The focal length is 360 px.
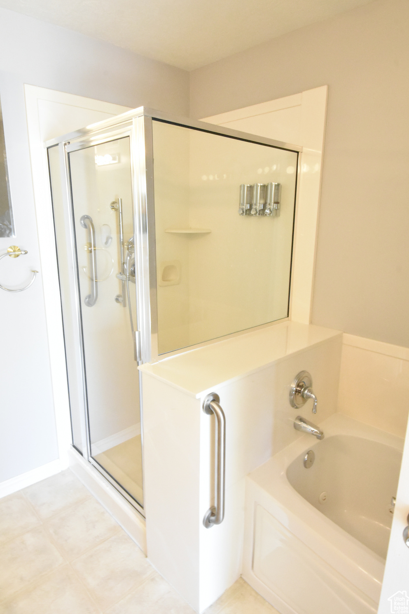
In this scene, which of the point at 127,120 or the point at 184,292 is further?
the point at 184,292

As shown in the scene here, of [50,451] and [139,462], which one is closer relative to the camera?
[139,462]

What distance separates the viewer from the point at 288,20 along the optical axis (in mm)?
1653

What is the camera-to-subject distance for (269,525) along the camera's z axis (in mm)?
1361

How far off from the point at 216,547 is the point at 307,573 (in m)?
0.34

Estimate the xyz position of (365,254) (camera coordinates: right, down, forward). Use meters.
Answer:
(0.77, -0.25, 1.68)

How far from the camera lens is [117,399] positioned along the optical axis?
6.15 ft

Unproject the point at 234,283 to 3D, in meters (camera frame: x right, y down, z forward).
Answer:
(0.18, -0.14, 2.08)

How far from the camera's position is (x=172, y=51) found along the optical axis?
202 centimetres

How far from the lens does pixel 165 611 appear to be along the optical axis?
139 centimetres

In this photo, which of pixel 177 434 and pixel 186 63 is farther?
pixel 186 63

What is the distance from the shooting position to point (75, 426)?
2123 millimetres

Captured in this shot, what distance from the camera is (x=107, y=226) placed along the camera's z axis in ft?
5.47

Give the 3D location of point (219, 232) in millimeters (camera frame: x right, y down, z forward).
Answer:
(90, -439, 2096)

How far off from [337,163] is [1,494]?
2.45m

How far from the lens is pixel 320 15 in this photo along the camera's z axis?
160 centimetres

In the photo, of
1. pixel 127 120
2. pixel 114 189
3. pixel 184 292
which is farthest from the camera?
pixel 184 292

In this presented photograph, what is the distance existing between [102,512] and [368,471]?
135 centimetres

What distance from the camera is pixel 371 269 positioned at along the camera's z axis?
1.67 meters

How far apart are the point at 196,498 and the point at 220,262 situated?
127 cm

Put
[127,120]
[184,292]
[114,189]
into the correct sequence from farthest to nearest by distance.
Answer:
[184,292], [114,189], [127,120]

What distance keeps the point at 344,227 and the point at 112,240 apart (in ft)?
3.69

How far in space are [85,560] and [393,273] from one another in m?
1.89
